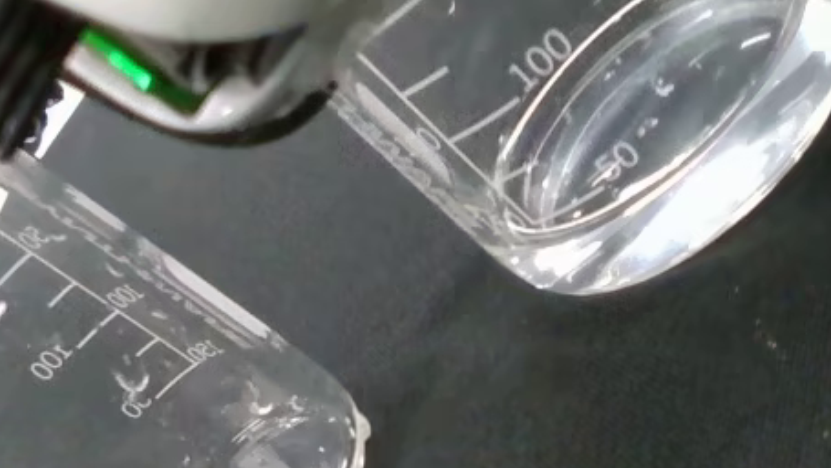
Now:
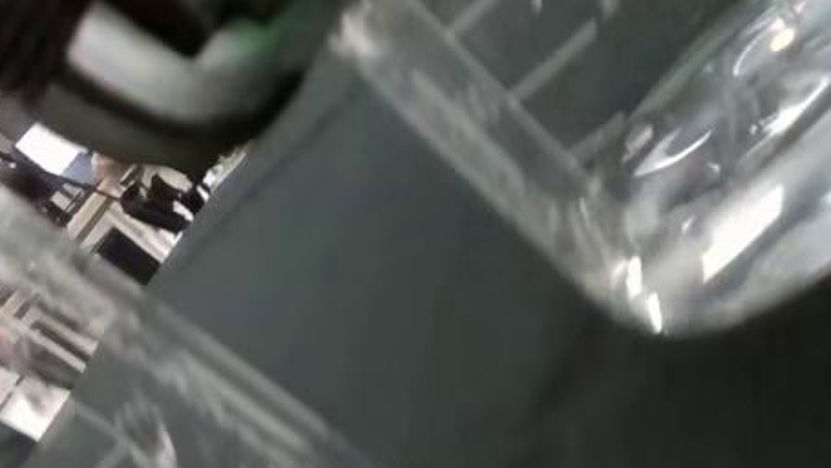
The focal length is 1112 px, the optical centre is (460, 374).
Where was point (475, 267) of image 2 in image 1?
hidden
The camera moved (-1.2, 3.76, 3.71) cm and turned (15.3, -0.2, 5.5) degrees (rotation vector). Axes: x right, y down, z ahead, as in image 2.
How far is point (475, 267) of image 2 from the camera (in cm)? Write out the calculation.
Match in image 1: hidden, so can't triangulate
Depth ~ 21.0 cm
